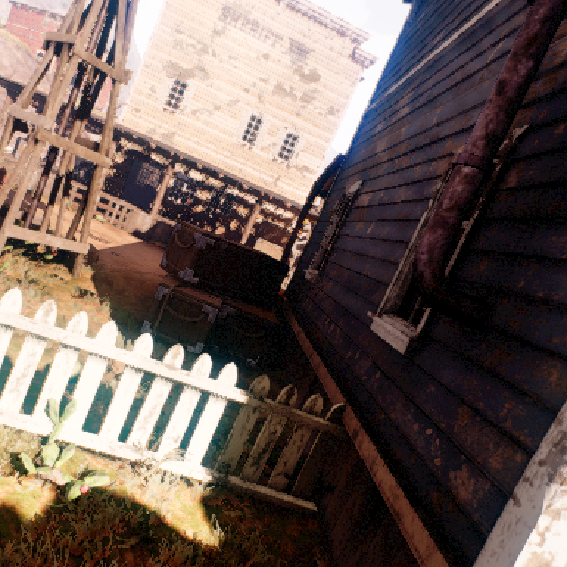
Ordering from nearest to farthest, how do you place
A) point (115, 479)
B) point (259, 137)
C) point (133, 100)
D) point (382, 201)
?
point (115, 479) → point (382, 201) → point (133, 100) → point (259, 137)

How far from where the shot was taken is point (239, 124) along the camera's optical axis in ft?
75.3

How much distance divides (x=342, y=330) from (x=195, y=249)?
3.19 m

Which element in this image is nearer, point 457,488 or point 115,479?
point 457,488

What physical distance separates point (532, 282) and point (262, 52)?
2302 cm

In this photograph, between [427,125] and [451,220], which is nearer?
[451,220]

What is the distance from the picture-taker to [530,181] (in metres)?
3.04

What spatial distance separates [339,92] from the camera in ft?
78.8

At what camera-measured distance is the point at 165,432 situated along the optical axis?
3675 millimetres

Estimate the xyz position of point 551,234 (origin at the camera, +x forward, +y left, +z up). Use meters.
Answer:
(2.67, -1.37, 0.26)

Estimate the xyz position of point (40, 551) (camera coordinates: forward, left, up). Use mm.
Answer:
(2407, 1324, -1455)

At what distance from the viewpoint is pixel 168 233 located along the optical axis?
63.4 feet

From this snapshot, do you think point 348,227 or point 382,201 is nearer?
point 382,201

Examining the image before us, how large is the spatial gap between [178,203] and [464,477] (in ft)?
71.8

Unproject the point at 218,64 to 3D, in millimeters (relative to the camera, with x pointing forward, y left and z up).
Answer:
(22194, 3185, 10489)

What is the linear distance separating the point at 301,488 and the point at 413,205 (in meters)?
2.85

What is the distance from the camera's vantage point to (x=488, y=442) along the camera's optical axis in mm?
2444

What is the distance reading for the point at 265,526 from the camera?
12.4 feet

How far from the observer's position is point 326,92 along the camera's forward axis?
23842 millimetres

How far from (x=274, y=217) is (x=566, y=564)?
75.1 ft

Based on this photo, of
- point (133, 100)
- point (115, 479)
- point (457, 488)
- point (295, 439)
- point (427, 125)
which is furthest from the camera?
point (133, 100)

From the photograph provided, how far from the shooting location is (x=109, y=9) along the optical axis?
816 cm

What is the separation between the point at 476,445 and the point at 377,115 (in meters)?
6.88
